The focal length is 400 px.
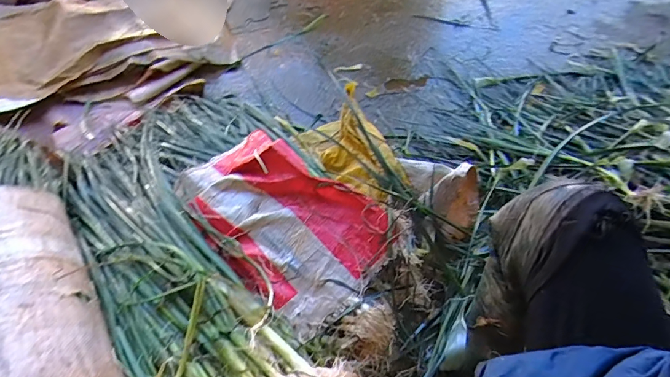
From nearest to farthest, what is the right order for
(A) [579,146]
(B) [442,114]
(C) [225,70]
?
(A) [579,146] → (B) [442,114] → (C) [225,70]

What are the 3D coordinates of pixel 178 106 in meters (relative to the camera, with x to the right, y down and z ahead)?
(-0.425, -0.223, 1.074)

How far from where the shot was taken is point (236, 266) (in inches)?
26.23

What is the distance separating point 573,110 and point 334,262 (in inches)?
29.94

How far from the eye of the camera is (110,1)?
60.69 inches

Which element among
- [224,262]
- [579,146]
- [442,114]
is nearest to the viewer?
[224,262]

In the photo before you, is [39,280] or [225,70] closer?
[39,280]

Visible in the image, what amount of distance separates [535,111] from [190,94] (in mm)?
960

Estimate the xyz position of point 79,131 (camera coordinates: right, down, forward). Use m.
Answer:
(-0.721, -0.161, 1.116)

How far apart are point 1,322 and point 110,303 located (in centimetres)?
15.3

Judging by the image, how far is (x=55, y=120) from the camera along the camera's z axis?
46.59 inches

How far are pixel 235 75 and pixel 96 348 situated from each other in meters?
0.927

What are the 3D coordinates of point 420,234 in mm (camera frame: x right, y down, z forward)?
(145, 77, 666)

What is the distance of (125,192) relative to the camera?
2.710 ft

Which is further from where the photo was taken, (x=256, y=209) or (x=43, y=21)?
(x=43, y=21)

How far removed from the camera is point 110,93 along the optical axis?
4.166 feet

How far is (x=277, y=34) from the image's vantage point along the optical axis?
1.425 meters

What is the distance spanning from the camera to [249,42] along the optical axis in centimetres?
139.1

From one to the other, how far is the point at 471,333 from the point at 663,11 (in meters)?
1.387

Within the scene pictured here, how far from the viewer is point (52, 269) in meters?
0.623

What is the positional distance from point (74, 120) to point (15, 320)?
815mm

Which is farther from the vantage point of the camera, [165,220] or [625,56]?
[625,56]

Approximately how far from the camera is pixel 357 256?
2.092 ft
